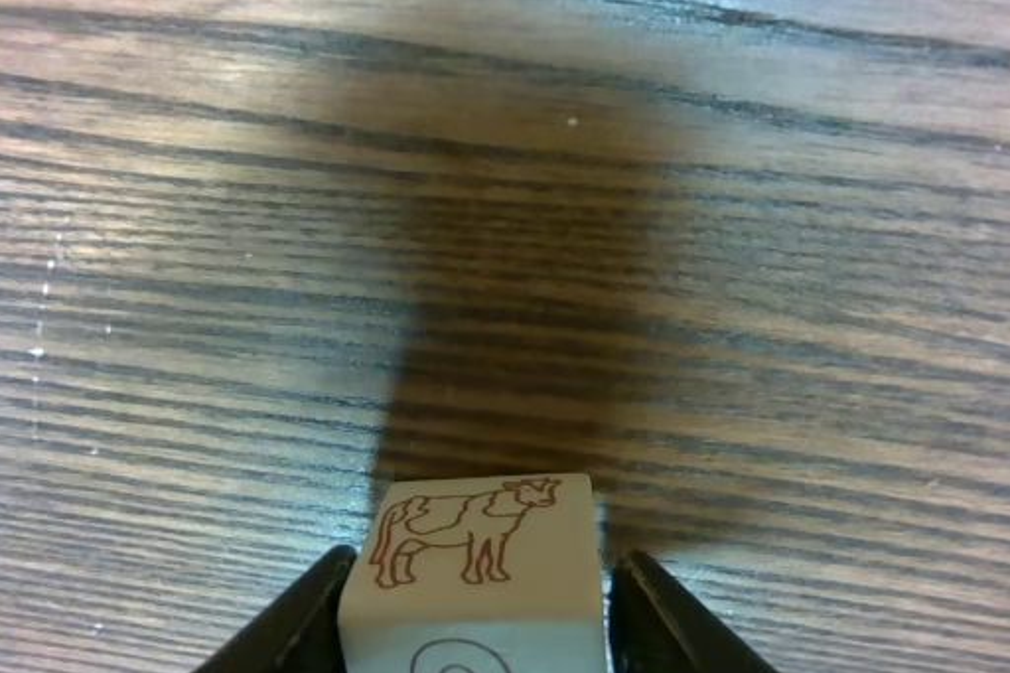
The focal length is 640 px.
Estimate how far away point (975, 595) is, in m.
0.096
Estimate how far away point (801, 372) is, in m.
0.088
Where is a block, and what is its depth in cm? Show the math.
Position in the image: (474, 589)
Edge pixels: (346, 590), (600, 590)
Size in the image = 600 − 346 = 254 px
Real size ≈ 3.1 cm
Depth = focal length × real size / size in the image = 640 × 3.1 / 254 = 7.8 cm
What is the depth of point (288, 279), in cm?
9.2
